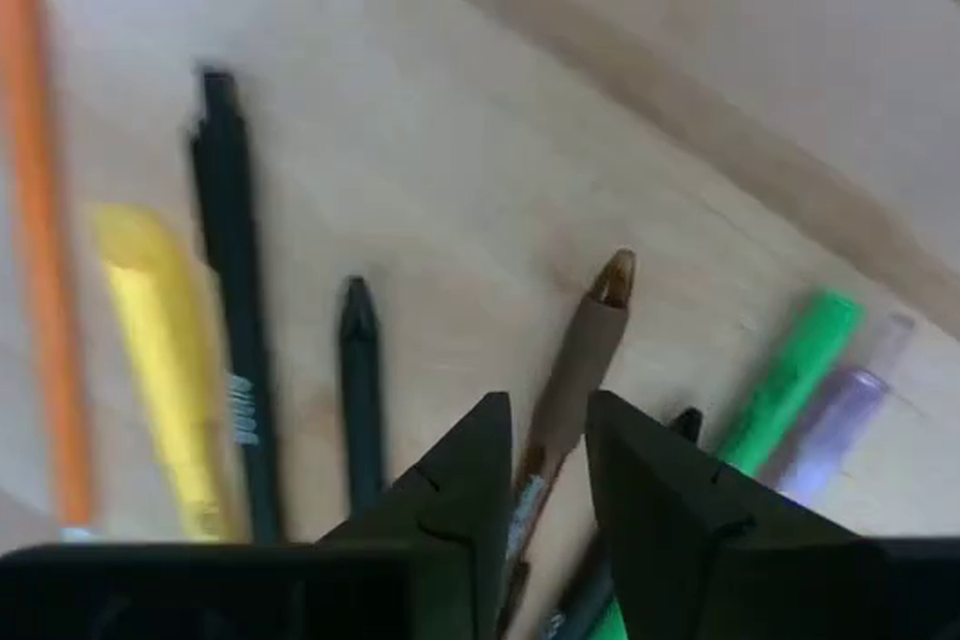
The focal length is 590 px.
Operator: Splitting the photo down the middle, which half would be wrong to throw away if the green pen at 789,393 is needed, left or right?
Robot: right
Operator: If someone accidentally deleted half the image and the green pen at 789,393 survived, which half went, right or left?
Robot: left
